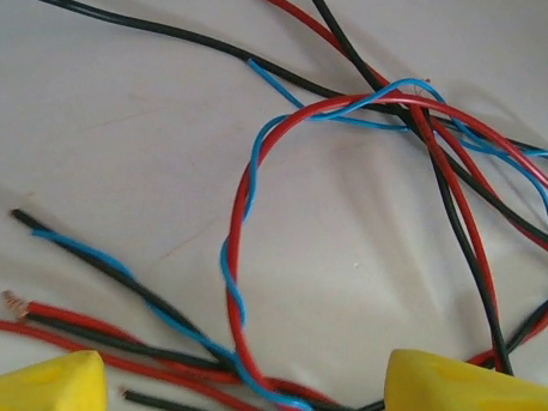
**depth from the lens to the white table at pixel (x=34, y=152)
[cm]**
14.1

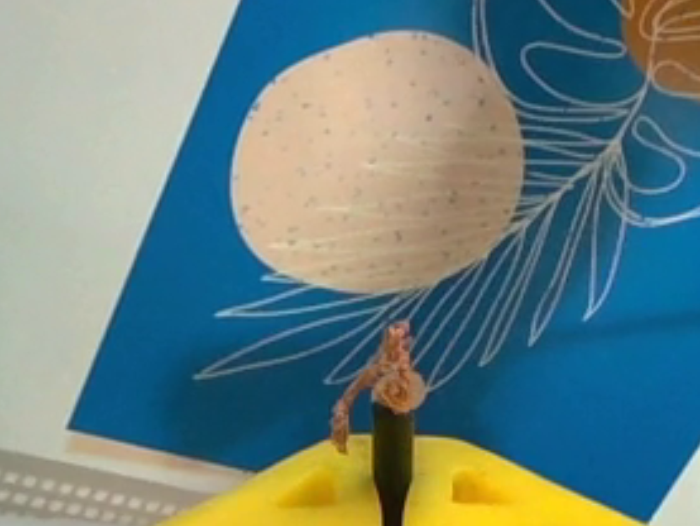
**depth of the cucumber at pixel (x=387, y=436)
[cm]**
9.0

